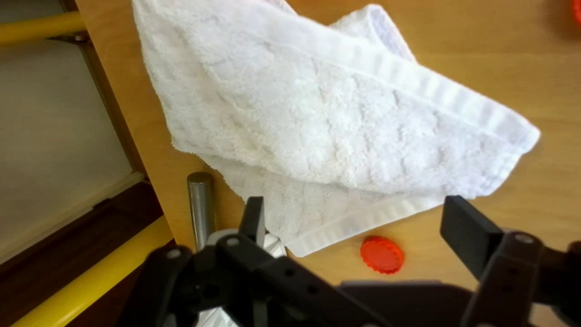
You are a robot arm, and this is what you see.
Q: Could a parallel gripper set to 15 millimeters close around the red disc?
A: No.
Q: When you look at this picture and think about how far things are from the camera, which would you say is nearer, the red disc or the metal rod?
A: The red disc.
